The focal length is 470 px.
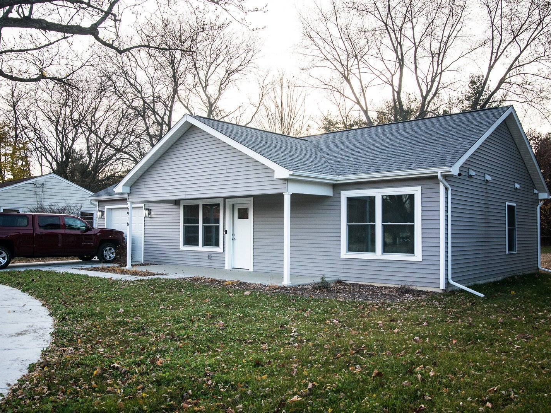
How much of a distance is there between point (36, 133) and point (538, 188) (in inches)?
1210

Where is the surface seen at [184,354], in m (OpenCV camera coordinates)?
(-1.06, 1.73, 5.54)

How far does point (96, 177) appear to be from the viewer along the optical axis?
110 feet

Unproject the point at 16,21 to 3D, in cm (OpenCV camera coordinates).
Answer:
(-345, -246, 625)

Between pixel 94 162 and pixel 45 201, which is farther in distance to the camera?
pixel 94 162

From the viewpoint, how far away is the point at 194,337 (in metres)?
6.27

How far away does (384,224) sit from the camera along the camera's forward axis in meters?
11.4

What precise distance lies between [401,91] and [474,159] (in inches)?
720

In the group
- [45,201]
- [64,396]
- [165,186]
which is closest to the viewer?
[64,396]

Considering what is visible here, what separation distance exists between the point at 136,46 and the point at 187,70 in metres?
23.6

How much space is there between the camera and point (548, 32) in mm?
26008

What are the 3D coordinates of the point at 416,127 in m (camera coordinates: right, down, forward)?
(4.24, -2.38, 14.33)

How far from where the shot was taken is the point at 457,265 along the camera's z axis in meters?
11.0

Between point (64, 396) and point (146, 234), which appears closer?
point (64, 396)

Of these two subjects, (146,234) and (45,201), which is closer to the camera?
(146,234)

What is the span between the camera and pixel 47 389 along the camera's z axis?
4385 millimetres

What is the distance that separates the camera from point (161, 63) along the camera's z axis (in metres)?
29.4

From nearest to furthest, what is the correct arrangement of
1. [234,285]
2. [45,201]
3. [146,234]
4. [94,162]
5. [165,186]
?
1. [234,285]
2. [165,186]
3. [146,234]
4. [45,201]
5. [94,162]

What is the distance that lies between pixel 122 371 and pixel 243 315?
2971mm

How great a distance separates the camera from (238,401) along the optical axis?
423cm

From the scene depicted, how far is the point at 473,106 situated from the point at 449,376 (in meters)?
25.8

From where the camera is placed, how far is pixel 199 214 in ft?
52.0

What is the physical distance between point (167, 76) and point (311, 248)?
20.7 metres
